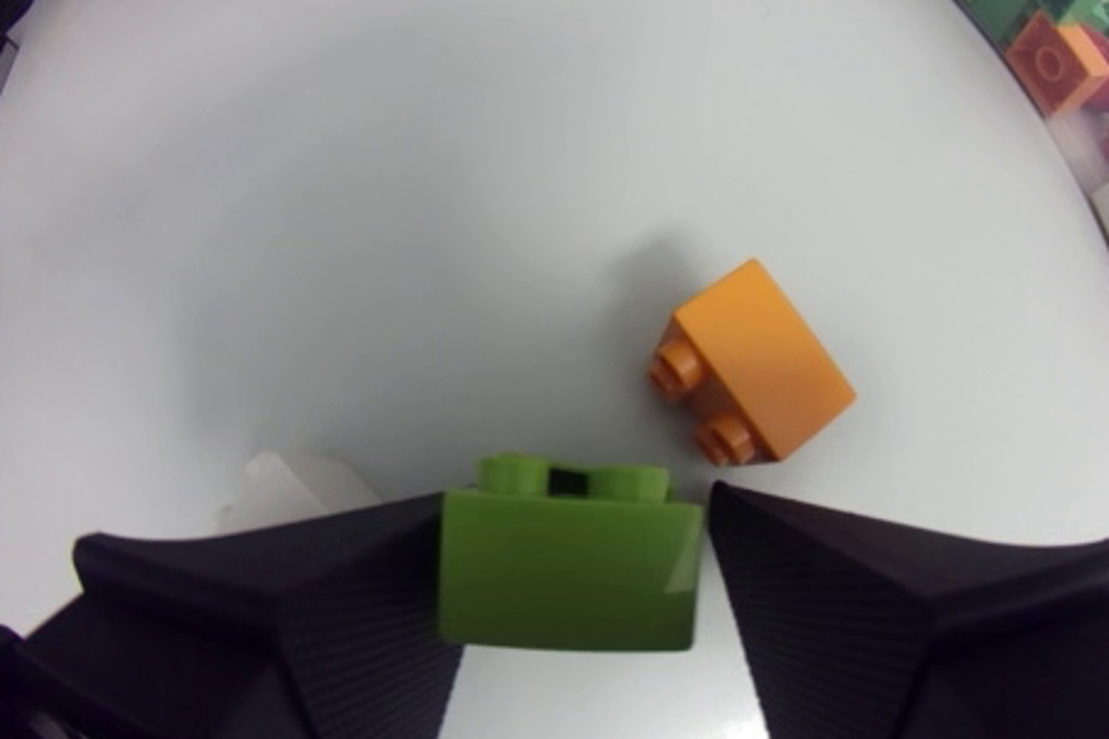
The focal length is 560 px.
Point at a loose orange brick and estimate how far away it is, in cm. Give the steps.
Position in the image: (755, 373)
Edges: (688, 298), (800, 447)
Apparent size = √((800 − 688)² + (447 − 298)²) = 186 px
Real size ≈ 3.1 cm
Depth = focal length × real size / apparent size = 560 × 3.1 / 186 = 9.3 cm
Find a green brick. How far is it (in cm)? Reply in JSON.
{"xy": [574, 573], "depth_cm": 6.9}
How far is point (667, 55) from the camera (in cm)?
14.4
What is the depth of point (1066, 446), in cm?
12.1
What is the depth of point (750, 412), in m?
0.089
